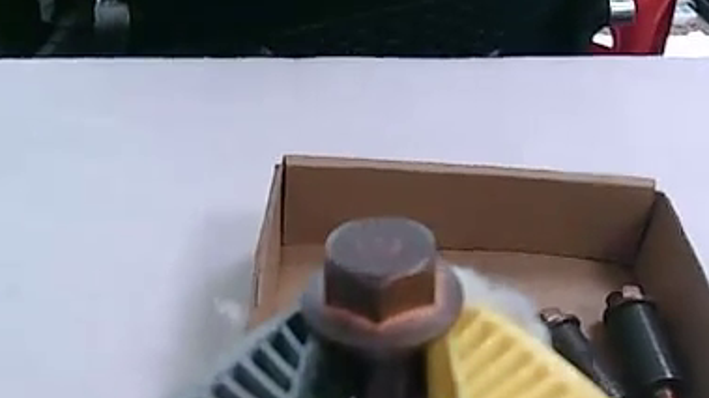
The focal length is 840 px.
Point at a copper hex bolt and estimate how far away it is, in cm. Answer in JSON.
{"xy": [631, 320], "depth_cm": 31.8}
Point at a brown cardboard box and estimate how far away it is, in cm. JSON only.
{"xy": [565, 236], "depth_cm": 35.9}
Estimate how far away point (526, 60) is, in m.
0.526
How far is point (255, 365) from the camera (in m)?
0.107
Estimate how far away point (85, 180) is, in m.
0.388
